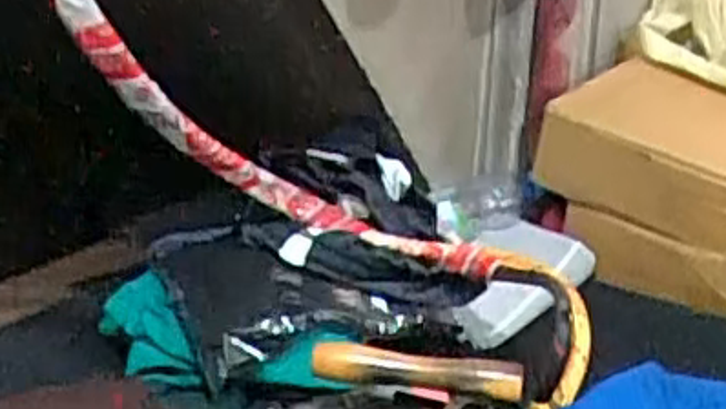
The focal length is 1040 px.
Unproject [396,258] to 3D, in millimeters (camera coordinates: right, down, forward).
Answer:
(32, 51, 979)

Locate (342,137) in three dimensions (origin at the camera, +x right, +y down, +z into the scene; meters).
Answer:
(-0.021, -0.069, 1.093)

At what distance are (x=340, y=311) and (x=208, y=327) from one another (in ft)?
0.40

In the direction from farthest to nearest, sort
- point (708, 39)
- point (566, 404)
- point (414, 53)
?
point (708, 39) → point (414, 53) → point (566, 404)

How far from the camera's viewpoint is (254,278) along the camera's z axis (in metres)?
0.97

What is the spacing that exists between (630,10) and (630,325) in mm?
463

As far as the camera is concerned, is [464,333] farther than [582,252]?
No

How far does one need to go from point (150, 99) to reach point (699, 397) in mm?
518

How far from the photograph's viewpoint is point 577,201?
3.821 feet

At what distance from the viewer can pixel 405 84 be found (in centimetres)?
112.4

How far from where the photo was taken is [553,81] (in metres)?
1.28

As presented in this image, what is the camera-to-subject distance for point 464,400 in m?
0.86

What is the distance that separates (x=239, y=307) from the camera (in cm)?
96.5

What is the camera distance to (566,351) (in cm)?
83.3

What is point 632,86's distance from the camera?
1.21m

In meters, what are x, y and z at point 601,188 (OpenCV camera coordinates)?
(0.265, -0.017, 1.143)

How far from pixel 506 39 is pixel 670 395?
0.48 meters

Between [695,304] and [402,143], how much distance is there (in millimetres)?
374

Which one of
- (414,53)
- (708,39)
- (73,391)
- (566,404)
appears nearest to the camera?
(566,404)

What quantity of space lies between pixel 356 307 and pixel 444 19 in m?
0.33

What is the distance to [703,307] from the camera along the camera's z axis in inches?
44.14

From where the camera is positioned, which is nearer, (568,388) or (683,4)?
(568,388)
